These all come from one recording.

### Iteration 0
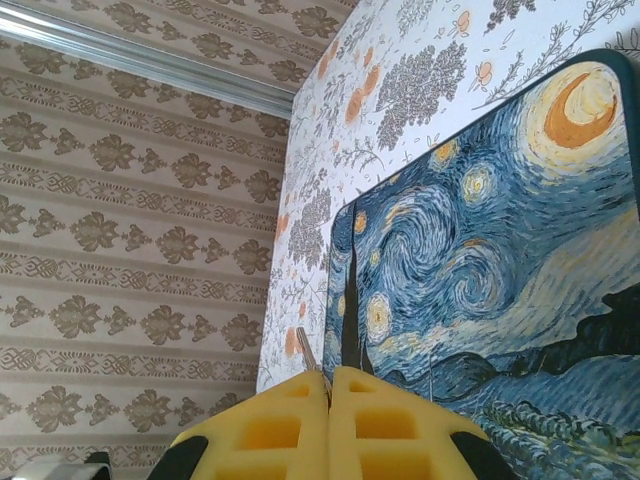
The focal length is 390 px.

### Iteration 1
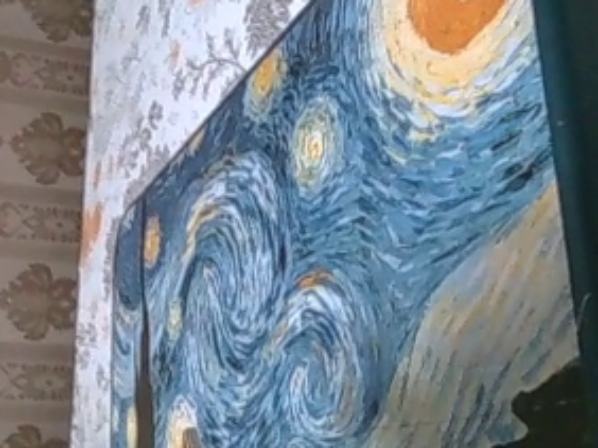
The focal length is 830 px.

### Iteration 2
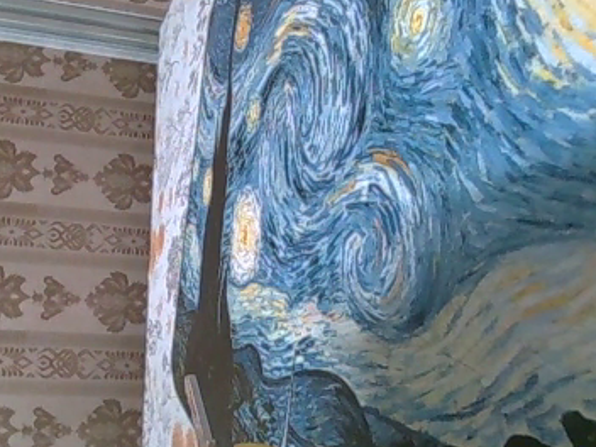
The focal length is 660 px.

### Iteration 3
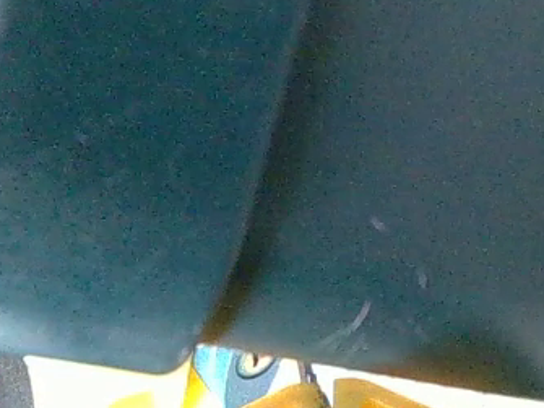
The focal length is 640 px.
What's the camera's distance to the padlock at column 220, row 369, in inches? 4.3 inches
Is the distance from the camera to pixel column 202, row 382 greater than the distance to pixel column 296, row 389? yes
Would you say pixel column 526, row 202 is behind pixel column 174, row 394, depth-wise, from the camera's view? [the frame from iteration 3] no
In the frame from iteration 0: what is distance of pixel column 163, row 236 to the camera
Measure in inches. 27.3 inches
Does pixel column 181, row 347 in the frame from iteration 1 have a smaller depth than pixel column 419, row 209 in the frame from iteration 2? no
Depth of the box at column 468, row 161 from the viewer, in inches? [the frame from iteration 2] 4.5 inches
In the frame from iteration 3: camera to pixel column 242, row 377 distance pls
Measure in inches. 4.3 inches
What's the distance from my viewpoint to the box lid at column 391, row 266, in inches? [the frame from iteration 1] 4.1 inches
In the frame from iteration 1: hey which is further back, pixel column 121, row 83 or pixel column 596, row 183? pixel column 121, row 83
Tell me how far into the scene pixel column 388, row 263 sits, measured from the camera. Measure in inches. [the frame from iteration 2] 5.0 inches
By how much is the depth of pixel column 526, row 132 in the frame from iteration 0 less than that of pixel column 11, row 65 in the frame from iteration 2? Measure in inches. 24.4 inches
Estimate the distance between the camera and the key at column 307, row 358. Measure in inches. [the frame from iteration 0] 17.4 inches
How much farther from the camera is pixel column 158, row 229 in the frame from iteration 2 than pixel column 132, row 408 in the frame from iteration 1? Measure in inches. 17.2 inches
